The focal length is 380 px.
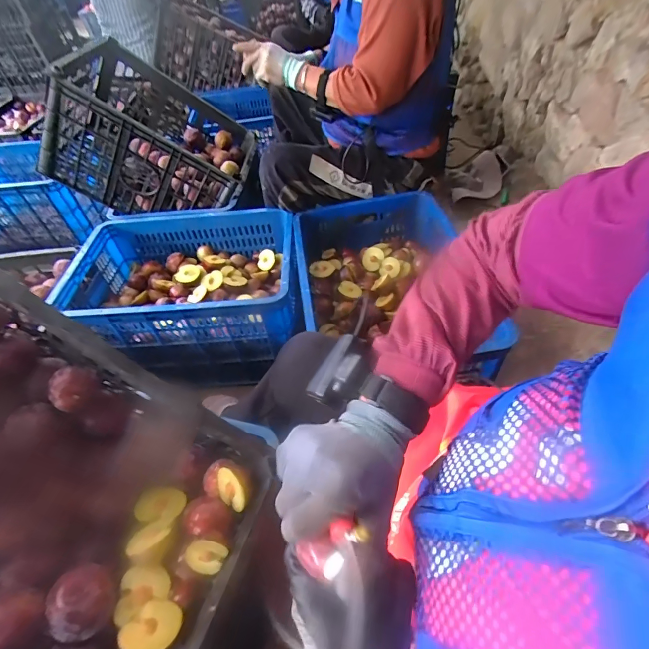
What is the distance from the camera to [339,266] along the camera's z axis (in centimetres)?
102.3

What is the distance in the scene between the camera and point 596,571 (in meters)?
0.164

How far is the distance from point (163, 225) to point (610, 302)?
1.061m

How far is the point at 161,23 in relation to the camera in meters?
1.539

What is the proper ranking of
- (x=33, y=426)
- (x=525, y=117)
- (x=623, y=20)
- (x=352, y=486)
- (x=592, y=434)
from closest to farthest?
(x=592, y=434)
(x=352, y=486)
(x=33, y=426)
(x=623, y=20)
(x=525, y=117)

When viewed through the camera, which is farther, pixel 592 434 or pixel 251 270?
pixel 251 270

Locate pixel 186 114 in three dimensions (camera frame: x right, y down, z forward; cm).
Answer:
(-42.9, -65.6, 119.4)

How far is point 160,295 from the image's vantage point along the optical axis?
1.019 meters

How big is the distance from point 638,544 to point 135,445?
57.0cm

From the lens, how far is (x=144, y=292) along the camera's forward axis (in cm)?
100.9

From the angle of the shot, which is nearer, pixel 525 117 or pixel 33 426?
pixel 33 426

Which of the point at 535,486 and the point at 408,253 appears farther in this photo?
the point at 408,253

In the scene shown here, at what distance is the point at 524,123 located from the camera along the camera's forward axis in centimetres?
132.8

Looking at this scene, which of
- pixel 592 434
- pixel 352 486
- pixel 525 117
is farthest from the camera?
pixel 525 117

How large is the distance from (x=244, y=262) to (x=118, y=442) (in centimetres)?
66.2

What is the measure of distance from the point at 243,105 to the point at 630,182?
6.241 feet

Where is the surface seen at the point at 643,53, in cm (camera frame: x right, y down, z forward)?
(64.7, -55.1, 77.6)

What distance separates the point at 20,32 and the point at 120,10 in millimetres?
455

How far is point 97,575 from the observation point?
432mm

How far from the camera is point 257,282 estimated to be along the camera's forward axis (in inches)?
40.49

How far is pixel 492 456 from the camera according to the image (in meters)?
0.252

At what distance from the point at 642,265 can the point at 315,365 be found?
0.349m

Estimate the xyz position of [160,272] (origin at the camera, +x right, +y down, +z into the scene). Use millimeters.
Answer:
(-443, -139, 1029)
